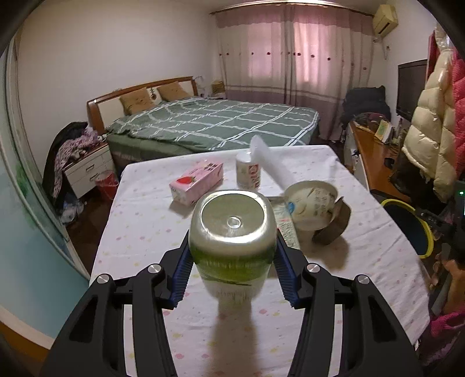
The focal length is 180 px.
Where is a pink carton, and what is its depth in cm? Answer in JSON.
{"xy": [196, 182], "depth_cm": 33.6}
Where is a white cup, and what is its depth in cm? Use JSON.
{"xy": [248, 173], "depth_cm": 31.6}
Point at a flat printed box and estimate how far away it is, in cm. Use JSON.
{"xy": [286, 223], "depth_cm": 25.7}
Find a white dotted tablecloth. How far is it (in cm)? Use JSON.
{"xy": [139, 232], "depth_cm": 28.6}
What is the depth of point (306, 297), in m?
0.059
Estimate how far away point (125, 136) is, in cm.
151.2
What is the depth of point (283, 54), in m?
2.282
